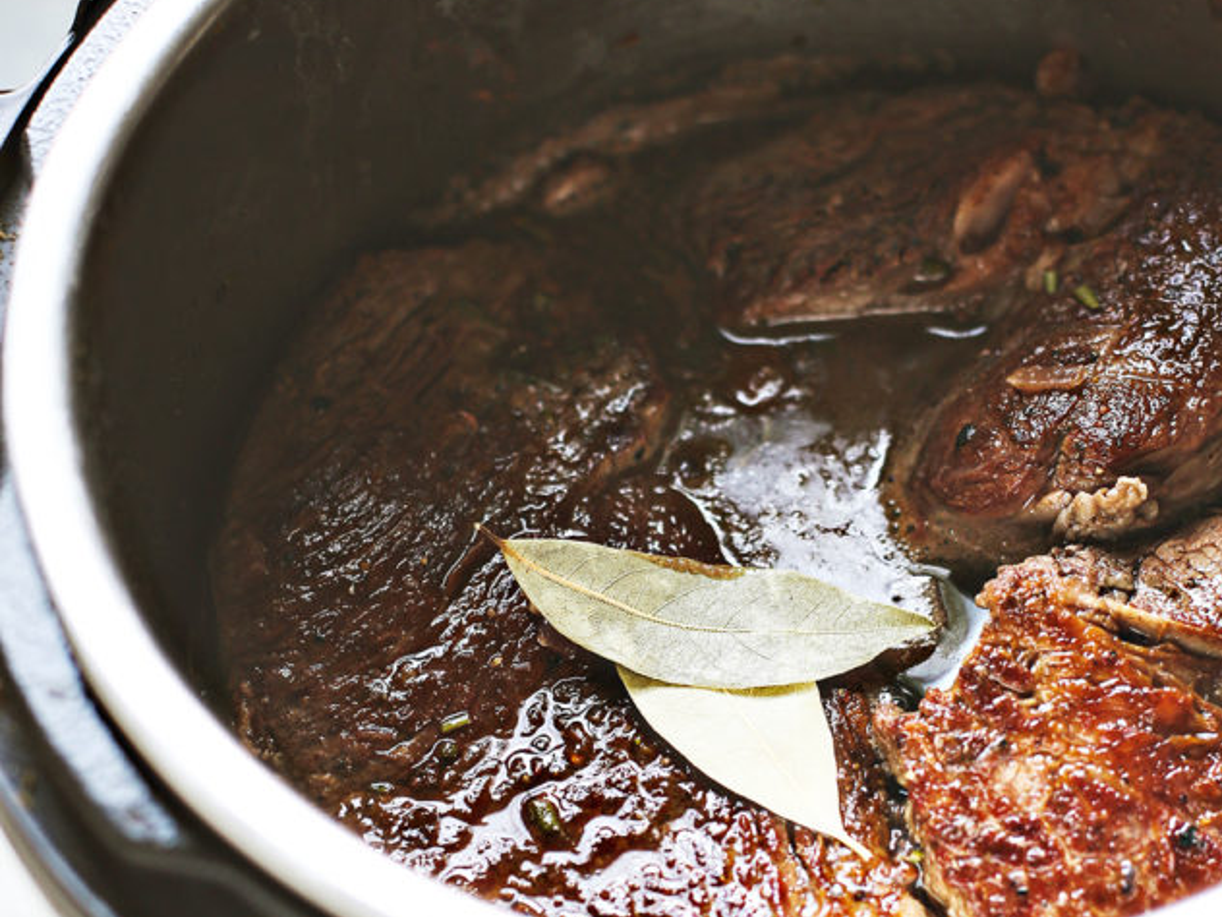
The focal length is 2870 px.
- I'm curious how wide the dried herb at (706, 616) is.
- Approximately 24 mm
- How long is the dried herb at (706, 616) please?
- Approximately 80 mm
